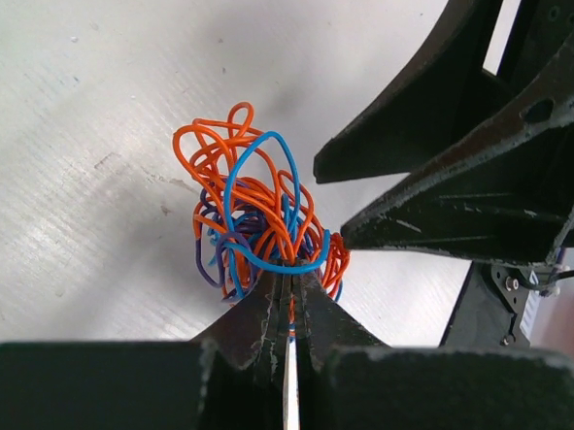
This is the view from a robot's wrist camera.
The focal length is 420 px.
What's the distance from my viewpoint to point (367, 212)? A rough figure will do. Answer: 16 cm.
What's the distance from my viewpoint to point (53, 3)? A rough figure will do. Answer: 19 cm.
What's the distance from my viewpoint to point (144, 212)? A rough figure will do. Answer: 20 cm.
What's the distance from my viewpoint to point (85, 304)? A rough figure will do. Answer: 19 cm.
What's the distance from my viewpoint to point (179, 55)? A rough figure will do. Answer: 22 cm.
